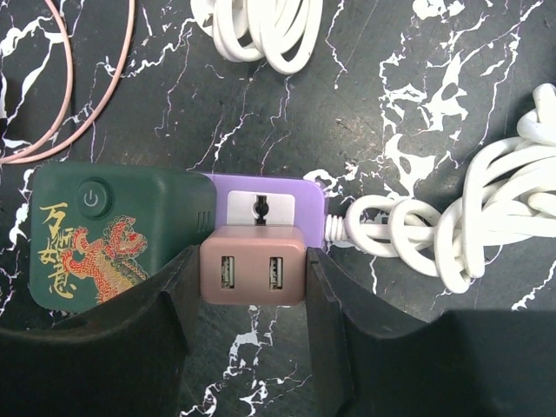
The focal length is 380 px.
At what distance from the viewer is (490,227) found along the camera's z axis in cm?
15.8

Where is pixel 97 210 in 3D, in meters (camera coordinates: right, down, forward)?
(-0.063, 0.001, 0.130)

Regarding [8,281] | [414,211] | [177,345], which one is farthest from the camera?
[8,281]

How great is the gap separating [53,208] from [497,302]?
0.696ft

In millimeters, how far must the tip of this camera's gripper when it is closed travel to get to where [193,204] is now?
32

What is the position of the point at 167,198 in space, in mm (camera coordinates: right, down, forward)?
(-39, -3, 131)

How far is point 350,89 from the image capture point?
203 millimetres

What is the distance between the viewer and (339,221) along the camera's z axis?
0.651ft

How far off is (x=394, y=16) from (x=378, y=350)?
0.207 meters

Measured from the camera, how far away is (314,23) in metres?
0.193

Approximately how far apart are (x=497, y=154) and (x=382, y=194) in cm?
5.7

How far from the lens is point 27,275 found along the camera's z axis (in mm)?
249

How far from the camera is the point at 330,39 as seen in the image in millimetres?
203

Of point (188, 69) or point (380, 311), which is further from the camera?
point (188, 69)

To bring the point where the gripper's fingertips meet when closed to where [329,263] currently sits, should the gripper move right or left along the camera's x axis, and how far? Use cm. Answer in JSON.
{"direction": "right", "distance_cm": 2.5}

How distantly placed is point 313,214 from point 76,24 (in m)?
0.190

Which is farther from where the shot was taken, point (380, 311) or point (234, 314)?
point (234, 314)

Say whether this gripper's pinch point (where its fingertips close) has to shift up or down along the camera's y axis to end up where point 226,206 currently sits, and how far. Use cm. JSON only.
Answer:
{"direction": "up", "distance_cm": 2.0}

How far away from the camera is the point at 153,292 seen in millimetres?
91

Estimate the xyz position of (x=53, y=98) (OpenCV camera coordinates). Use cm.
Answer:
(-14.3, -7.0, 23.6)

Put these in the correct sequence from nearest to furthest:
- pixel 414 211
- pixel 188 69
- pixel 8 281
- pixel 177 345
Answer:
pixel 177 345 < pixel 414 211 < pixel 188 69 < pixel 8 281

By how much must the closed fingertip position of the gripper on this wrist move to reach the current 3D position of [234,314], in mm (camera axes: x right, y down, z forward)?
(-17, 44, 74)

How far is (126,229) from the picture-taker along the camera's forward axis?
0.429ft

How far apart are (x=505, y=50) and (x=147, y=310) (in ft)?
0.672

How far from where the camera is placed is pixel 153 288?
93 millimetres

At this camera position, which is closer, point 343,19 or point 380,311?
point 380,311

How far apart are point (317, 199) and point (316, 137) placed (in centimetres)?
4.5
